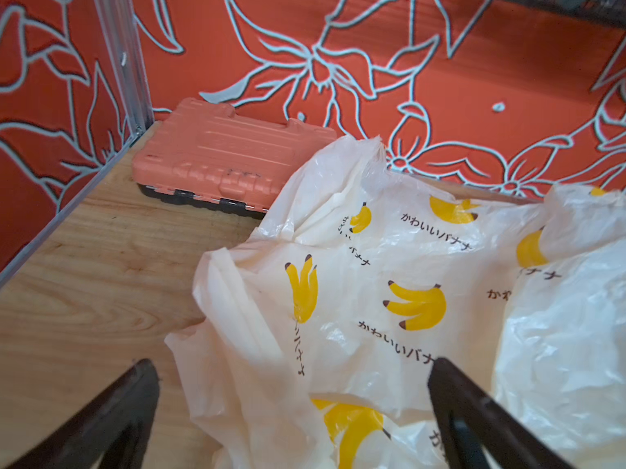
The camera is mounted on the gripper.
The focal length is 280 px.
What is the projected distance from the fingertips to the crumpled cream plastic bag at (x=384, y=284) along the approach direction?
0.162 metres more.
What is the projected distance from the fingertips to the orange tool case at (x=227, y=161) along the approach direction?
0.288 metres more.
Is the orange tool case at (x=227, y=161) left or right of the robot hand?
Left.
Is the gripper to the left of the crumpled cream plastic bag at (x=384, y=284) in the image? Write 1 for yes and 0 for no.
1
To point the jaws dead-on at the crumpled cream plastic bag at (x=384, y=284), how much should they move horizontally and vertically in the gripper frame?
Move 0.095 metres right and 0.100 metres down.
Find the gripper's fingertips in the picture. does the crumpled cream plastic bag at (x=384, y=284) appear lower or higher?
In the picture, the crumpled cream plastic bag at (x=384, y=284) appears higher than the gripper's fingertips.
